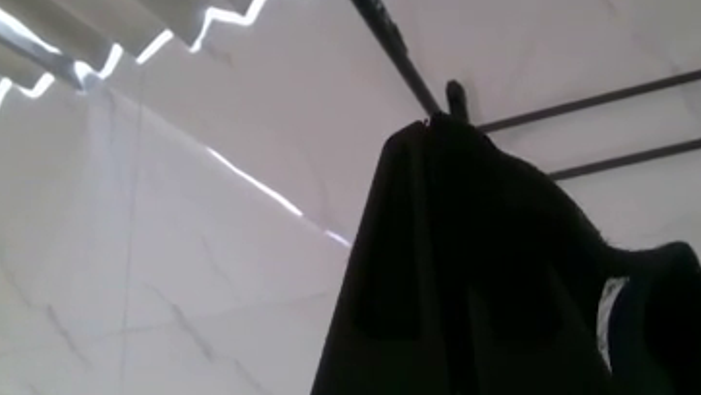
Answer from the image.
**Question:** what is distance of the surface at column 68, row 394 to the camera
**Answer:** 1.53 m.

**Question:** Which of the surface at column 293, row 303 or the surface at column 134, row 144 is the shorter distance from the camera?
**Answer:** The surface at column 293, row 303.

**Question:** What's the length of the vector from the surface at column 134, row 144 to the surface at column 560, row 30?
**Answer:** 1.11 m.

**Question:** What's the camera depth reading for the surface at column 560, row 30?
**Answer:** 1.33 m.

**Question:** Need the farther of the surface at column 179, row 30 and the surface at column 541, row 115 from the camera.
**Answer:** The surface at column 179, row 30.

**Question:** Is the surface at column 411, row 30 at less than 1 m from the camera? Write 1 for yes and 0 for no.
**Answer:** 0

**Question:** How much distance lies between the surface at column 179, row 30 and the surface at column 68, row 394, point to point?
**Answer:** 0.94 m.

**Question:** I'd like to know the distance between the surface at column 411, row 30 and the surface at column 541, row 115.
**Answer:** 0.38 m.

